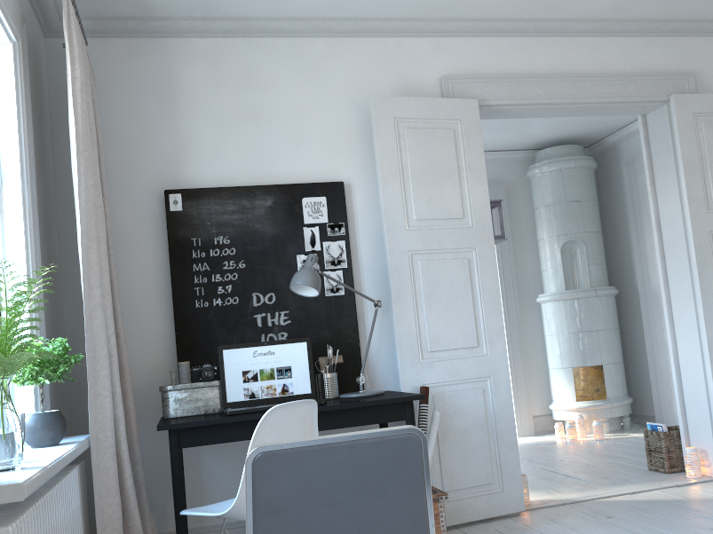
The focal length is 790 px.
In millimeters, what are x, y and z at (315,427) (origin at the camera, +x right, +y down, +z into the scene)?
(-156, 617, 3008)

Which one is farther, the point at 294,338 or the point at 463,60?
the point at 463,60

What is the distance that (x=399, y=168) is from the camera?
4276 millimetres

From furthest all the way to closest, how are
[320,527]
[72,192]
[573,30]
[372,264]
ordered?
[573,30] → [372,264] → [72,192] → [320,527]

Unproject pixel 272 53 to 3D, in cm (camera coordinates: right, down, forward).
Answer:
(-46, -118, 437)

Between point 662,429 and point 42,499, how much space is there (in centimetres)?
400

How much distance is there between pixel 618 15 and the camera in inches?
185

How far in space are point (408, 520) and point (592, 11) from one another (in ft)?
12.1

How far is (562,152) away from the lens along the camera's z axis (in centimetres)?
750

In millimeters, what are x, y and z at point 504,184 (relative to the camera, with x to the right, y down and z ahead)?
(1477, -826, 7811)

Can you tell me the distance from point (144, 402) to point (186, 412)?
42 centimetres

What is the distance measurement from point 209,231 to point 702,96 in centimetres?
312

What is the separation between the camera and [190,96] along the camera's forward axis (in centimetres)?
425

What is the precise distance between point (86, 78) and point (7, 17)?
47cm

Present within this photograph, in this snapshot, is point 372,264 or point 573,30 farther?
point 573,30

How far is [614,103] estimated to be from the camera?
4.79 m

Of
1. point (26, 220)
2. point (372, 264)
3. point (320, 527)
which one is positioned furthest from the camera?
point (372, 264)

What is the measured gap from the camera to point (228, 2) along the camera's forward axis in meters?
4.07

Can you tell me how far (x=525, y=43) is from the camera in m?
4.71

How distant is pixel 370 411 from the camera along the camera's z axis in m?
3.50

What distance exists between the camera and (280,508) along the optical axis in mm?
1768

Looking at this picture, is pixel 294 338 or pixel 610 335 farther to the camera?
pixel 610 335

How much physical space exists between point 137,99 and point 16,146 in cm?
111
